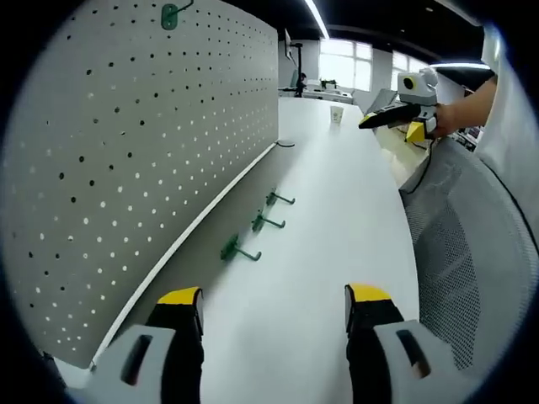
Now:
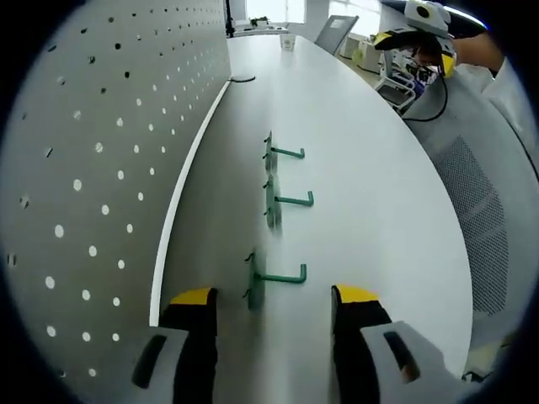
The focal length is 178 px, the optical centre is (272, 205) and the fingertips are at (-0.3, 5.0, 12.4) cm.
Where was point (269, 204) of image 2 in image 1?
[257, 217]
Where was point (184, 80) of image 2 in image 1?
[229, 130]
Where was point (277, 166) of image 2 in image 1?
[273, 204]
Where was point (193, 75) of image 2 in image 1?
[238, 127]
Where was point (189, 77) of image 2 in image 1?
[234, 129]
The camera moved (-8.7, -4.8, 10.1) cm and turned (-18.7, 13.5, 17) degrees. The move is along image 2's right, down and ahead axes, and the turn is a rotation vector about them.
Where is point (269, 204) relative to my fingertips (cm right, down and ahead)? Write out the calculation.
In image 1: (257, 217)
Lens distortion: small
Corrected for the turn = (257, 217) rotated by (18.7, -13.5, -17) degrees = (208, 168)
Shift in x = 208 − 269 = -61 px
Pixels from centre = 208 − 272 = -64 px
Depth = (focal length × move right − pixels from centre × move ahead) ÷ shift = (178 × (-8.7) − (-64) × 10.1) ÷ (-61) = (-1548.6 − (-646.4)) ÷ (-61) = -902.2 ÷ (-61) = 14.8 cm
Right of the camera = (x − centre x) × depth ÷ focal length = (269 − 272) × 14.8 ÷ 178 = -0.2 cm
Down from the camera = (y − centre y) × depth ÷ focal length = (204 − 205) × 14.8 ÷ 178 = -0.1 cm
From the fingertips = (right, down, depth) − fingertips = (-0.2, -0.1, 14.8) − (-0.3, 5.0, 12.4) = (0.1, -5.1, 2.4) cm
If I closed now, would that point be between the fingertips? no
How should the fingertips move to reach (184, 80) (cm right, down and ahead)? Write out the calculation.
In image 1: (229, 130)
Lens distortion: too large to triangulate
Depth by eye ≈ 14.4 cm
Right of the camera ≈ -9.8 cm
Down from the camera ≈ -14.0 cm
From the fingertips = (right, down, depth) − fingertips = (-9.8, -14.0, 14.4) − (-0.3, 5.0, 12.4) = (-9.5, -19.0, 2.0) cm
If I closed now, would that point be between the fingertips? no
